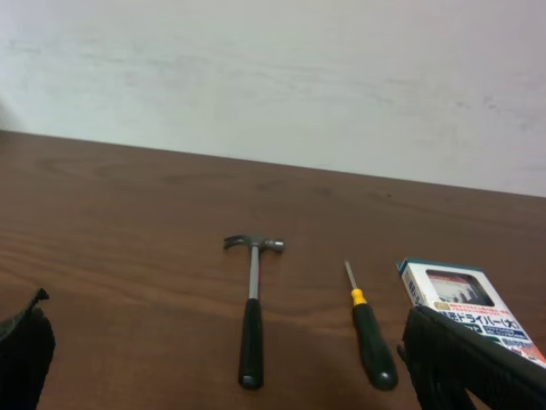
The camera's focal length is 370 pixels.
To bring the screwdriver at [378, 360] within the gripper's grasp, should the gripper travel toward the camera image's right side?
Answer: Yes
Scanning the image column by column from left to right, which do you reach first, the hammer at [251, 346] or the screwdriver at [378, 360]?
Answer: The hammer
